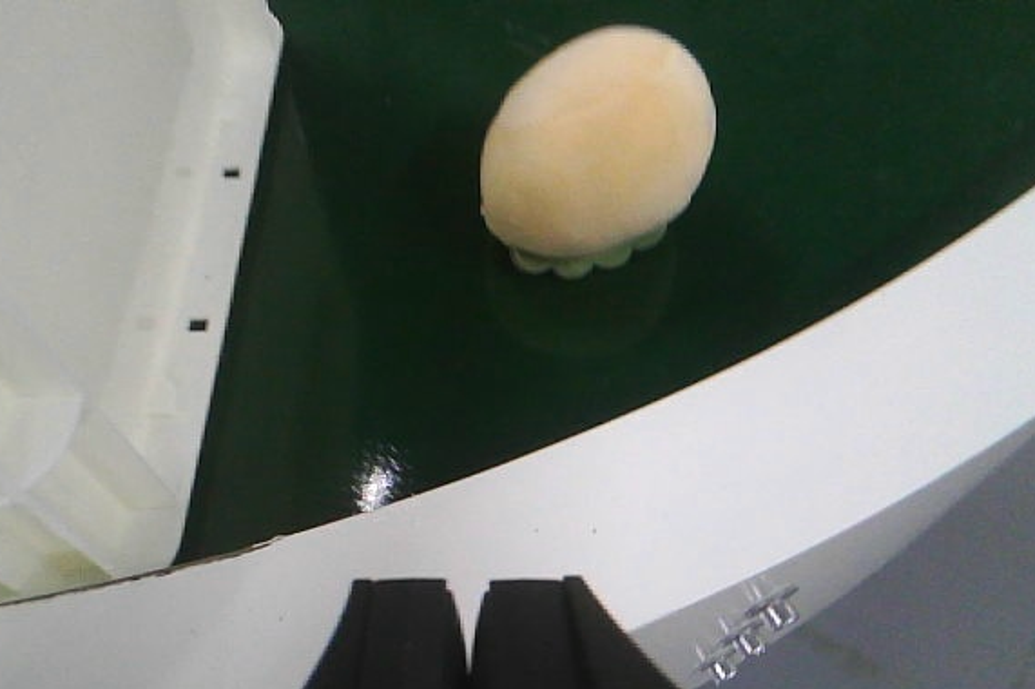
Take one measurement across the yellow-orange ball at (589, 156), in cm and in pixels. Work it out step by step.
Real size ≈ 9.8 cm
Opposite edges: (490, 233), (702, 71)
Size in the image = √((702 - 490)² + (233 - 71)²) = 267 px
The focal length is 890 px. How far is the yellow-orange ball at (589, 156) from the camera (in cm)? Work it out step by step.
Depth = focal length × real size / size in the image = 890 × 9.8 / 267 = 32.7 cm
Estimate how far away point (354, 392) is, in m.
0.36
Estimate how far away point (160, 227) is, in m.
0.38
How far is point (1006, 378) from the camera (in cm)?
29.4
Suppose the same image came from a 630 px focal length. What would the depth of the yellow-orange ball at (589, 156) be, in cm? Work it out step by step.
Depth = focal length × real size / size in the image = 630 × 9.8 / 267 = 23.1 cm
